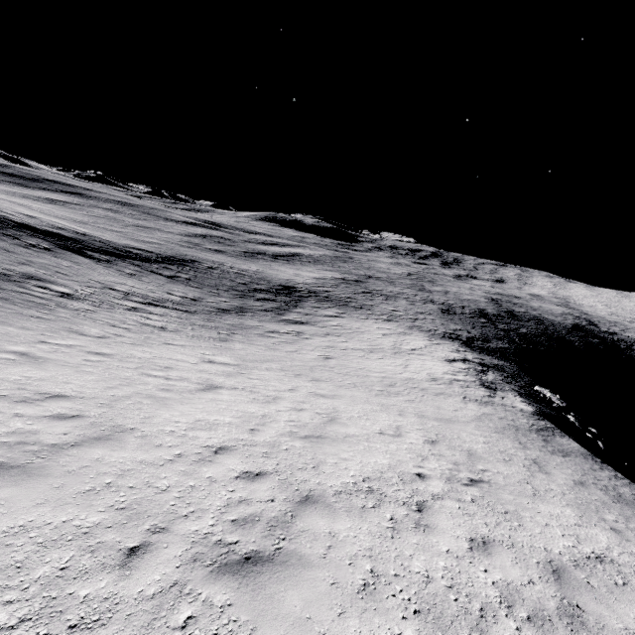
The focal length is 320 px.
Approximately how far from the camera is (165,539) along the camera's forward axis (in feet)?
13.5

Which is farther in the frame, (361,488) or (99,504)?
(361,488)

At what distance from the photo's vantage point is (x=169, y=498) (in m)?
4.89

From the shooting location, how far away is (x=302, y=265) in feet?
209

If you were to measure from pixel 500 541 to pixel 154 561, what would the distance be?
554 cm

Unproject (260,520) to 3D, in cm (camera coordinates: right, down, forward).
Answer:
(-87, 310, 484)

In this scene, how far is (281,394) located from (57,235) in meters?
31.7

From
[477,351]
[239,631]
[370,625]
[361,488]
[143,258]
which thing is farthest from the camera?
[143,258]

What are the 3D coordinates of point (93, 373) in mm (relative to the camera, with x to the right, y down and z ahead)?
(-6518, 1633, 9250)

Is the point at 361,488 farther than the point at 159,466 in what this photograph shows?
Yes

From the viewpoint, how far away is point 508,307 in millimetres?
59750

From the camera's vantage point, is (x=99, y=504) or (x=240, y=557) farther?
(x=99, y=504)

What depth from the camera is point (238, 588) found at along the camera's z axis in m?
3.65

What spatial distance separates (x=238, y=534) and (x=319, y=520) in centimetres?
134

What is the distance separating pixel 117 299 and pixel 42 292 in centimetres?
411

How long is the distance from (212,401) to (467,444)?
26.1ft

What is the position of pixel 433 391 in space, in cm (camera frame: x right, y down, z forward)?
(573, 366, 1573)

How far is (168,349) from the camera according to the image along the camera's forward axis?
13938 mm

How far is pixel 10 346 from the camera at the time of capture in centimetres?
962

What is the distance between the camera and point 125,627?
2994mm

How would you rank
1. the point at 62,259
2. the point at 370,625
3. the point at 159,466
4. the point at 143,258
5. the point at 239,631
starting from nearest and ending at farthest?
the point at 239,631 < the point at 370,625 < the point at 159,466 < the point at 62,259 < the point at 143,258

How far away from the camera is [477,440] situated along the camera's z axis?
1041 cm

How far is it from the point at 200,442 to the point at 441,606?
5.04 m
